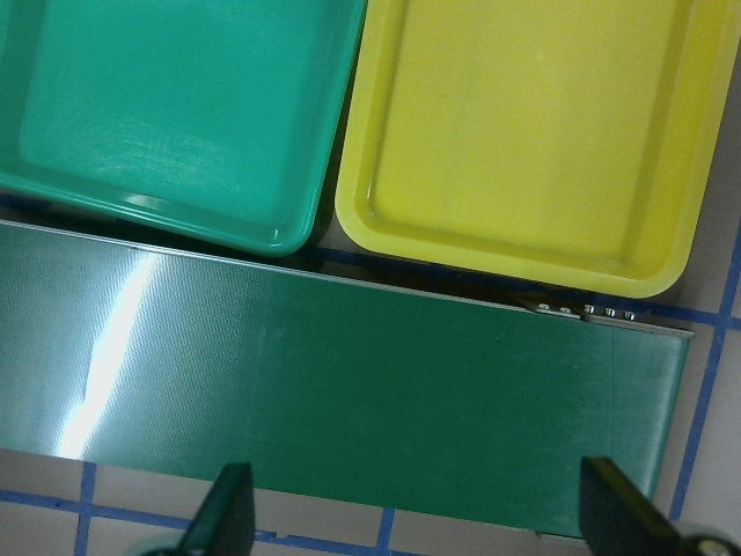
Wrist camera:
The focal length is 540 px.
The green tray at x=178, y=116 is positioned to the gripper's left.
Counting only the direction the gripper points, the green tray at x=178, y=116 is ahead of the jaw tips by 26.4 centimetres.
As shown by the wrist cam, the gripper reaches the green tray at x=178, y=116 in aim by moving up.
